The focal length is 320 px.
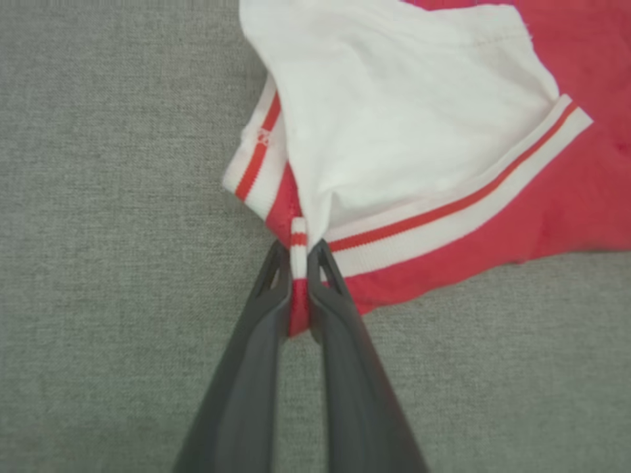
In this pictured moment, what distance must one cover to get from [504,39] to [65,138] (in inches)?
7.62

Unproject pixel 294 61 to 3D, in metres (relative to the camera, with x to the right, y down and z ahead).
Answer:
(-0.007, -0.063, 0.113)

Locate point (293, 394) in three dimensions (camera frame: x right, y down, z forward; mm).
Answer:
(-8, 58, 119)

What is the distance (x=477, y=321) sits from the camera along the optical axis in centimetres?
13.4

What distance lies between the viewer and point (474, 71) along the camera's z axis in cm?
14.5

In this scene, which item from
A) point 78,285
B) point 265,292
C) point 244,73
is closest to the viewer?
point 265,292

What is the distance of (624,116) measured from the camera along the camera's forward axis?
160 mm

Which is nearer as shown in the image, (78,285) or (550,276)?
(78,285)

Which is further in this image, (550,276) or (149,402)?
(550,276)

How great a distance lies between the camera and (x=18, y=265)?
107 millimetres

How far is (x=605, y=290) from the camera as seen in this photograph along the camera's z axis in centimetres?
14.6

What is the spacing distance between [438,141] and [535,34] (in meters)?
0.086

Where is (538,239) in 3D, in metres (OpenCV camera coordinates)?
(0.093, 0.001, 0.140)

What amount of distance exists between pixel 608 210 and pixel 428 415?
11.7cm

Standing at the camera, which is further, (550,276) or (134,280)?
(550,276)

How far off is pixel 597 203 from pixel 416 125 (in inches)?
3.43

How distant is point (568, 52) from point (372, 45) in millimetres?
108

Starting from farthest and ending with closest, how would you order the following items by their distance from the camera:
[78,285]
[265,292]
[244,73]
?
[244,73]
[78,285]
[265,292]

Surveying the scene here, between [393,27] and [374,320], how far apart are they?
0.402 ft

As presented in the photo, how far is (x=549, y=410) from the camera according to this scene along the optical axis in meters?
0.137

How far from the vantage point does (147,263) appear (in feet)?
0.378

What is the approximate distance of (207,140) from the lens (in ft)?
0.410

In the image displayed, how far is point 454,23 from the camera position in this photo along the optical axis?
145 millimetres
